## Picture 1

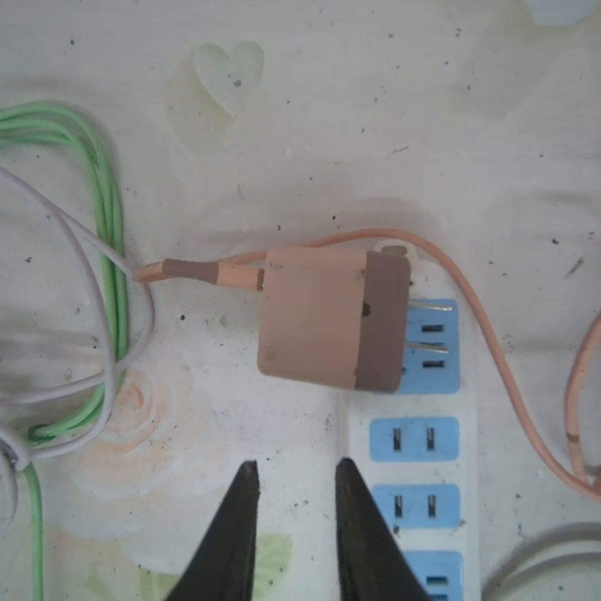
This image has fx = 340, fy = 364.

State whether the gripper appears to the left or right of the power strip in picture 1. left
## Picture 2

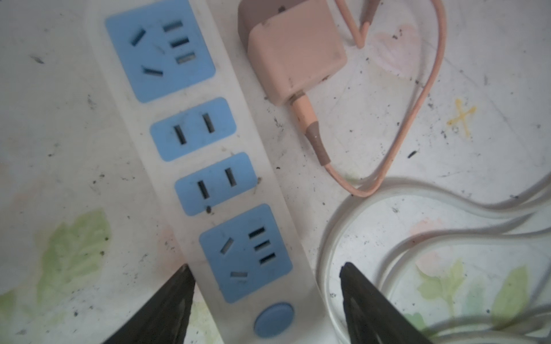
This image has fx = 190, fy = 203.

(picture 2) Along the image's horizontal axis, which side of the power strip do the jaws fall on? right
